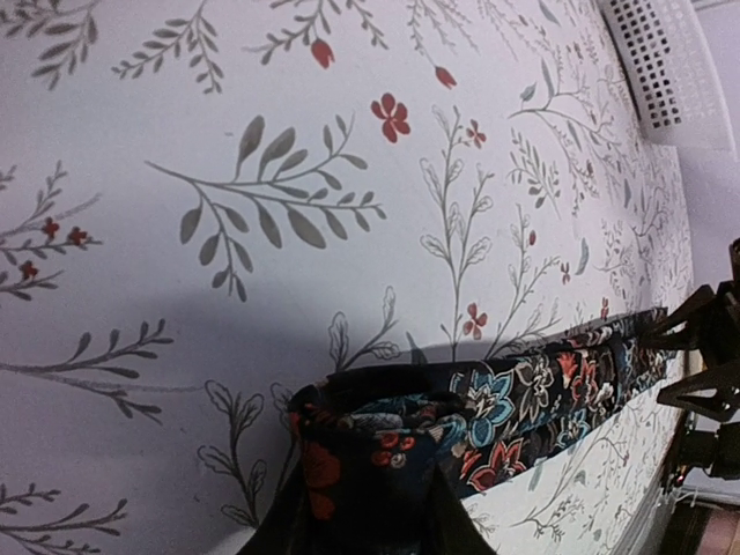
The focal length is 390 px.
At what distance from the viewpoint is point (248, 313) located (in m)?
0.09

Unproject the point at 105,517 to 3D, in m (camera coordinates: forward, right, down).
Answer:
(0.066, -0.061, 0.057)

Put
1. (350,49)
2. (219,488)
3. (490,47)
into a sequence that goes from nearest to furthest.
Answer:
1. (219,488)
2. (350,49)
3. (490,47)

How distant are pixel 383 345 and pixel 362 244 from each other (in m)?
0.03

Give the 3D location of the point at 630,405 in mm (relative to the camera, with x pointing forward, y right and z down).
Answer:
(272, 226, 114)

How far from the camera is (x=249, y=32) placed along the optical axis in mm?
94

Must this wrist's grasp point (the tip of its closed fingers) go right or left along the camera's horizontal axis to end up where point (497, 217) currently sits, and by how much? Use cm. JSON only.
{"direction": "right", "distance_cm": 5.4}

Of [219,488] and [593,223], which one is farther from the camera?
[593,223]

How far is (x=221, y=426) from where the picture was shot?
0.09 meters

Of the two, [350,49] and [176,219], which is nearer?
[176,219]

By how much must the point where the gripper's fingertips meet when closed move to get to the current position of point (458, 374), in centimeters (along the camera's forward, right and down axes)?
(2.6, 2.9, -2.0)

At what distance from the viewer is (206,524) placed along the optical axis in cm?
8.1

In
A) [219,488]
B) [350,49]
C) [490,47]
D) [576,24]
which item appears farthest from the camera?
[576,24]

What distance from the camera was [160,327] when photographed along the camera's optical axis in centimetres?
8.0

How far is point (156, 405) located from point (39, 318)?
3.3 cm

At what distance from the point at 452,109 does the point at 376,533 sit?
0.14 meters

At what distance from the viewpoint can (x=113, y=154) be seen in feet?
0.24

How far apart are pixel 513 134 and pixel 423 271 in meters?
0.09

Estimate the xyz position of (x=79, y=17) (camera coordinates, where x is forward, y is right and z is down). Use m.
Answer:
(0.066, -0.071, -0.063)

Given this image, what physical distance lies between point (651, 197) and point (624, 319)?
0.20 m

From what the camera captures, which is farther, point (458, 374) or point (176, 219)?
point (458, 374)

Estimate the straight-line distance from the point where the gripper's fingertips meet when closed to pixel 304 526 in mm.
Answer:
34

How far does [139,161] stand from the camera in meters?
0.08

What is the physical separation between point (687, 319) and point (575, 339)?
0.547 ft

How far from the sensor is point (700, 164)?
0.54 m

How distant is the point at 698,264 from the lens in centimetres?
57.1

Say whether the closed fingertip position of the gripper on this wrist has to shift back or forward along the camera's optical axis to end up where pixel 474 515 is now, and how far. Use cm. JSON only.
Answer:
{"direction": "forward", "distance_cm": 4.8}
